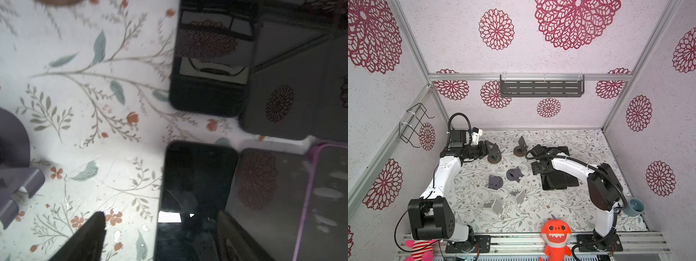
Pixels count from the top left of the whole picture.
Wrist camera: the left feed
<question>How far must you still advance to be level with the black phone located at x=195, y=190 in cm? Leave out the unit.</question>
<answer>5.1</answer>
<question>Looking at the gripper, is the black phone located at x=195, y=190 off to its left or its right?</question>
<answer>right</answer>
